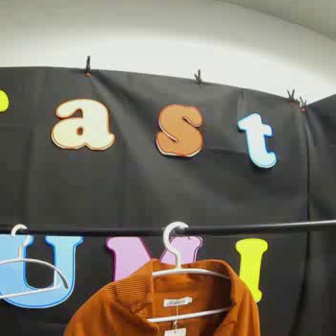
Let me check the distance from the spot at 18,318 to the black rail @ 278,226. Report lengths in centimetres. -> 87.1
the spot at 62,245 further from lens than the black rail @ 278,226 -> Yes
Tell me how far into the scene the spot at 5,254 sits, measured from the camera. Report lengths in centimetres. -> 87.7
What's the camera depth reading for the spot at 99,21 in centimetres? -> 186.9
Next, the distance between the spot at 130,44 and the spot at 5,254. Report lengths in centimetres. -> 161.4
